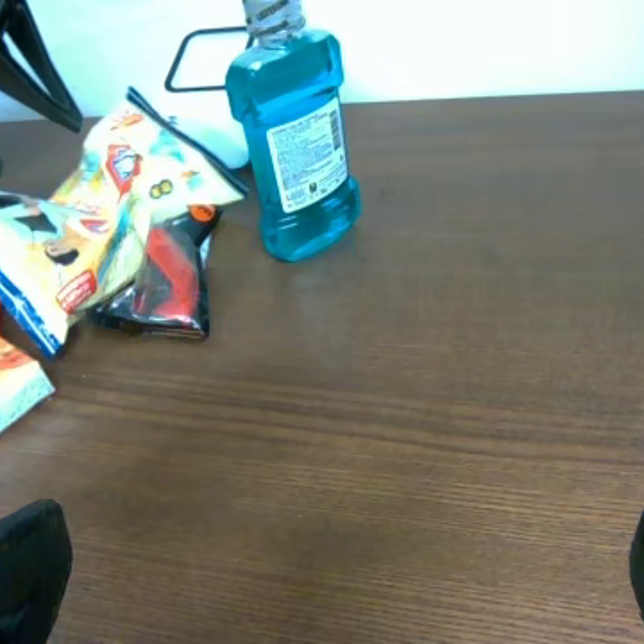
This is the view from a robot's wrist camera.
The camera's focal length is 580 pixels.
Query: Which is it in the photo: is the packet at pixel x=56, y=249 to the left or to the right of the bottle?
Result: Left
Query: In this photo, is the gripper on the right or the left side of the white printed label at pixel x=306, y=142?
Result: Right
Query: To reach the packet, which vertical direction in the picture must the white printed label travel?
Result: Down
